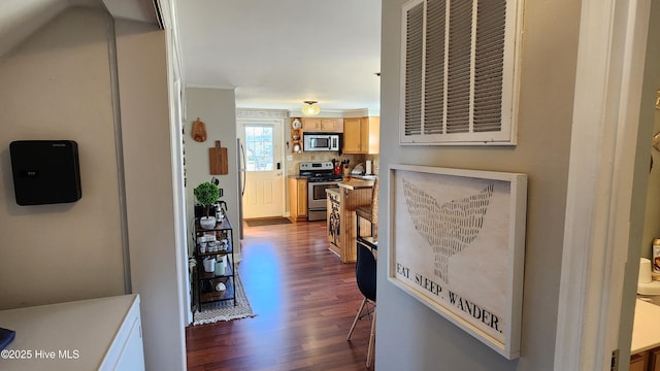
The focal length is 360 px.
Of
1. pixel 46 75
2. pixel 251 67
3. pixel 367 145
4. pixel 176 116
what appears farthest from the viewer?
pixel 367 145

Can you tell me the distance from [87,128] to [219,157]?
3227mm

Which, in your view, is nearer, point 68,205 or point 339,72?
point 68,205

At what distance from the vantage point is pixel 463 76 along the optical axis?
1071 mm

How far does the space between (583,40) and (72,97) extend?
150 centimetres

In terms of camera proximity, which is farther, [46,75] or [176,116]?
[176,116]

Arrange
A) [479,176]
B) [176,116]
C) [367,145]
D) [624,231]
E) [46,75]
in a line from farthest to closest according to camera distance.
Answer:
1. [367,145]
2. [176,116]
3. [46,75]
4. [479,176]
5. [624,231]

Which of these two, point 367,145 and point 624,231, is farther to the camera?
point 367,145

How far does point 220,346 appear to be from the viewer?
109 inches

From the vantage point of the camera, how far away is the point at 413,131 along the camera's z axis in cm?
134

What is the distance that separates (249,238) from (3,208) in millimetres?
4782

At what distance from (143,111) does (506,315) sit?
1.33m

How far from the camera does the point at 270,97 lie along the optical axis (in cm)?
549

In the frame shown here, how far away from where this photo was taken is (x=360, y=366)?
8.22 ft

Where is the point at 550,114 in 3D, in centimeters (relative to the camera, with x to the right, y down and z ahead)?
(52, -17, 84)

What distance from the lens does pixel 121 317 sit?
111 centimetres

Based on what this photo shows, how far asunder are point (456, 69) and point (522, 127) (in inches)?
11.8

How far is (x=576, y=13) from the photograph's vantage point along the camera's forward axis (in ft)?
2.57

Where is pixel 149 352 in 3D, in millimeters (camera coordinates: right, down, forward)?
(-698, 646, 1382)

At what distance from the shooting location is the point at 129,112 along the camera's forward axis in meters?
1.27

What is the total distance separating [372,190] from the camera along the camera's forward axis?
14.4 feet

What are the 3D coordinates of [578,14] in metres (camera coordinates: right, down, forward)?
(0.54, -0.37, 0.78)

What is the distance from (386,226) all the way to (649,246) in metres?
1.44
